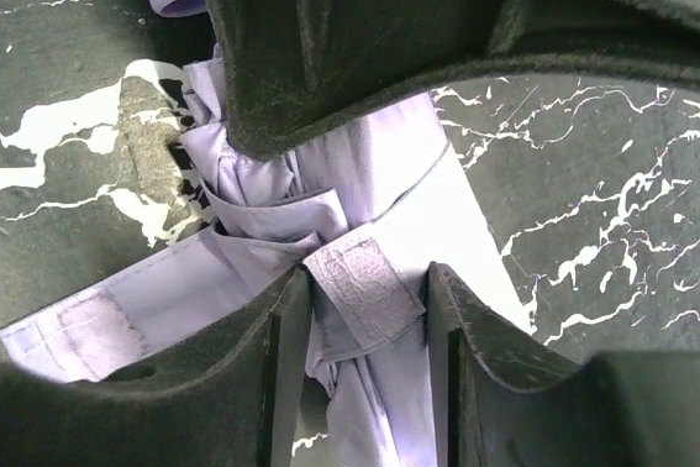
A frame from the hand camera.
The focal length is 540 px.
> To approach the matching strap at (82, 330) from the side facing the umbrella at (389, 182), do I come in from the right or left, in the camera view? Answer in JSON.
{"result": "right"}
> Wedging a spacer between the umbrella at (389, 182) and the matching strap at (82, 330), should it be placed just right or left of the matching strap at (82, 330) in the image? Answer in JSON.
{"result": "right"}
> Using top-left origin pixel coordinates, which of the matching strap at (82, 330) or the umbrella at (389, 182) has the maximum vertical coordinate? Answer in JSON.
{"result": "the matching strap"}
